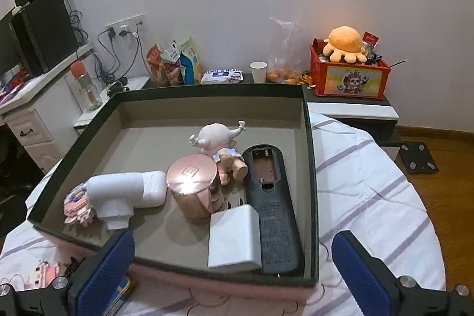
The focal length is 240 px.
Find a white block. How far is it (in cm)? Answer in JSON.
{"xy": [235, 246], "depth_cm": 17.5}
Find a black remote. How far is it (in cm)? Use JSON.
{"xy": [266, 187], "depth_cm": 22.8}
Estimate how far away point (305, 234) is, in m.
0.196
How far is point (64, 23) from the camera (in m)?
0.815
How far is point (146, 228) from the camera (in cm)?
22.8
